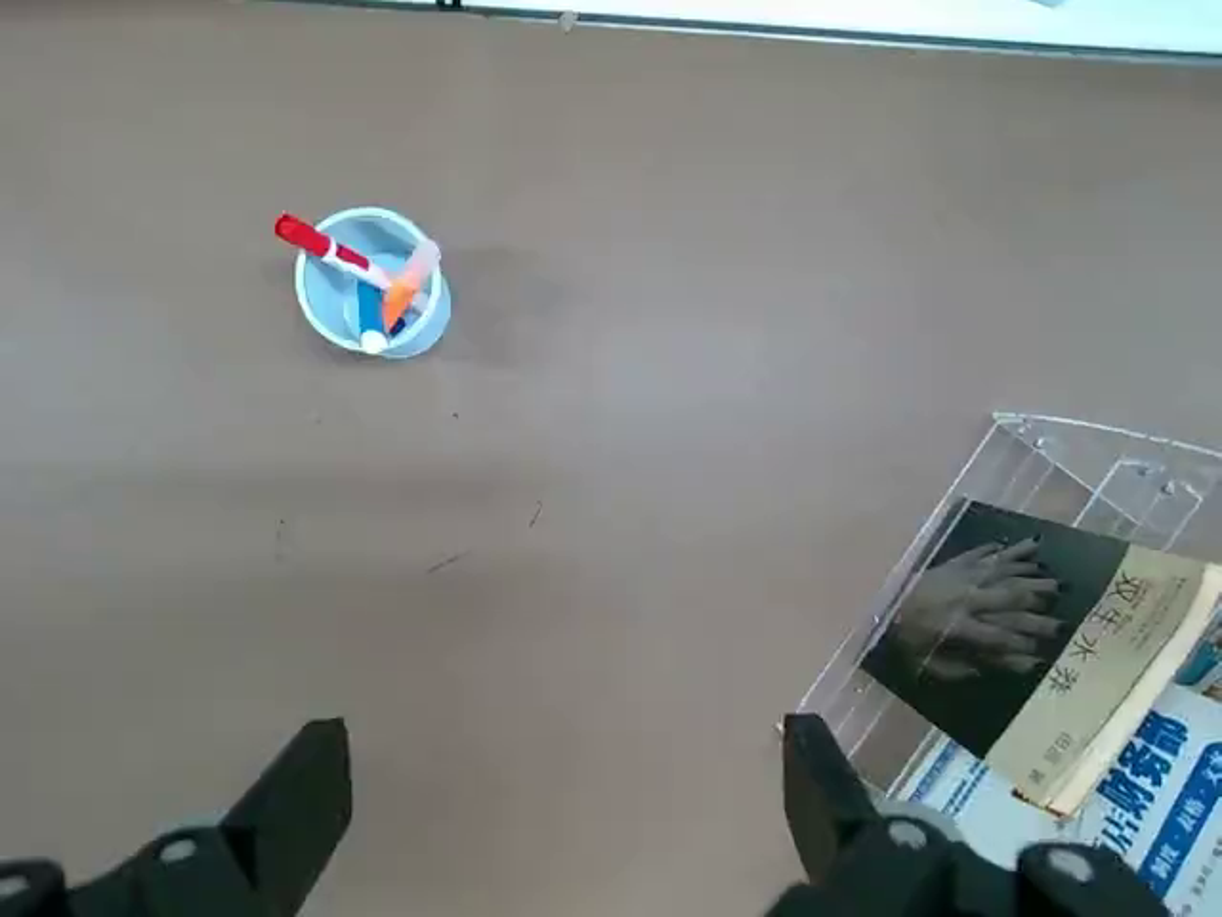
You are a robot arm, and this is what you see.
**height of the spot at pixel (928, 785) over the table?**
It's 9.6 centimeters up.

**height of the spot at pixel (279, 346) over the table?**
It's 0.0 centimeters up.

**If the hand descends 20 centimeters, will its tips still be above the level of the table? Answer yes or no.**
yes

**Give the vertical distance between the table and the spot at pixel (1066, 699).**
Its height is 18.1 centimeters.

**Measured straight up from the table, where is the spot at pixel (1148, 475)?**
Its height is 10.6 centimeters.

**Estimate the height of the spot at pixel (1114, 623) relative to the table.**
It's 17.8 centimeters up.

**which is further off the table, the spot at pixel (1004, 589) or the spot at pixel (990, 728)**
It's the spot at pixel (990, 728).

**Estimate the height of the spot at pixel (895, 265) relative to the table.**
Its height is 0.0 centimeters.

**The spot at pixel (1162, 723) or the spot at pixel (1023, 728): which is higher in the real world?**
The spot at pixel (1162, 723) is higher.

